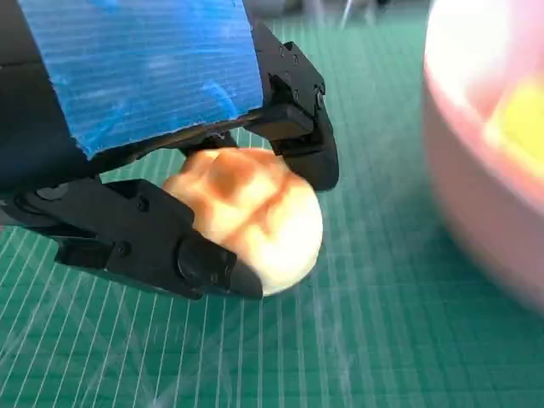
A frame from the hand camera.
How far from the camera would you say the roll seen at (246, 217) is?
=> around 0.128 m
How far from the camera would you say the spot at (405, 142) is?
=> around 0.242 m
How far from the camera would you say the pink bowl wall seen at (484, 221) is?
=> around 0.108 m
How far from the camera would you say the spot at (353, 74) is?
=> around 0.302 m
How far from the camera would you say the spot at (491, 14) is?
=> around 0.164 m
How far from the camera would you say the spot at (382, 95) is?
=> around 0.279 m
